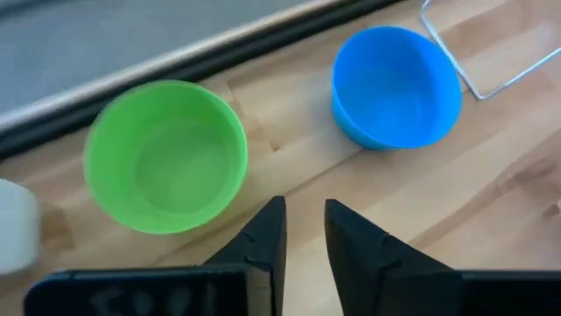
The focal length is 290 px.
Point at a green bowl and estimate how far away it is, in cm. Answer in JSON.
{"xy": [166, 155], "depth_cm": 25.5}
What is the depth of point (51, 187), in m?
0.241
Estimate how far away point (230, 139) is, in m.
0.255
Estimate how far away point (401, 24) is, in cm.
31.9
